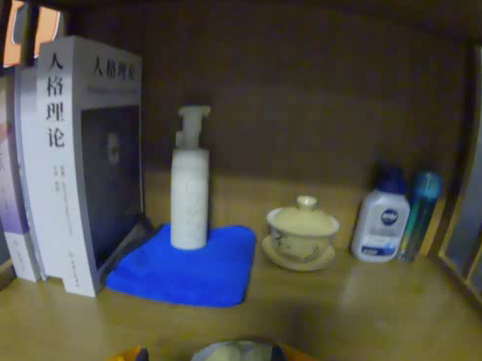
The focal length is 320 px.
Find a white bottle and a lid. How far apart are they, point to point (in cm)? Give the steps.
White bottle: at (386, 209), depth ≈ 35.0 cm
Lid: at (299, 219), depth ≈ 34.3 cm
Difference in the image plane ≈ 11.9 cm
Depth difference = 35.0 - 34.3 = 0.7 cm
Straight-line distance = √(difference in the image plane² + depth difference²) = √(11.9² + 0.7²) = 11.9 cm
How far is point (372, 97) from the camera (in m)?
0.326
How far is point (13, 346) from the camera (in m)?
0.205
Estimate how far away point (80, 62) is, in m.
0.199
